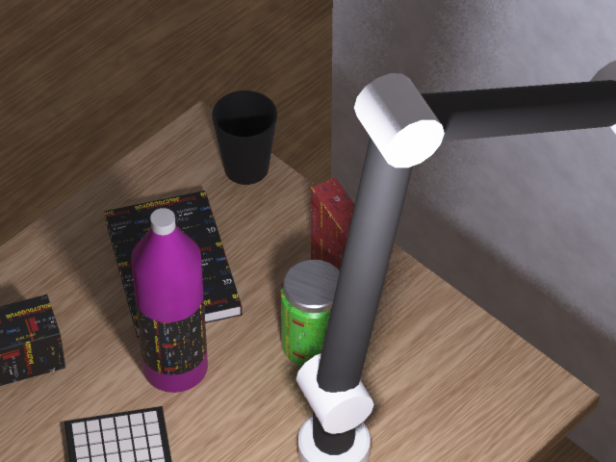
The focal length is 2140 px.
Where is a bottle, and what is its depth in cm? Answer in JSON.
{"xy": [169, 305], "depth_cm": 270.3}
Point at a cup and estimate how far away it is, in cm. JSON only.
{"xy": [244, 135], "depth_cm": 309.5}
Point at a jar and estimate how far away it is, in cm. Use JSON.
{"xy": [306, 308], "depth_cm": 277.3}
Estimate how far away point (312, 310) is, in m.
2.774
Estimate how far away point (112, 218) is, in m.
3.014
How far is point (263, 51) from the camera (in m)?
4.153
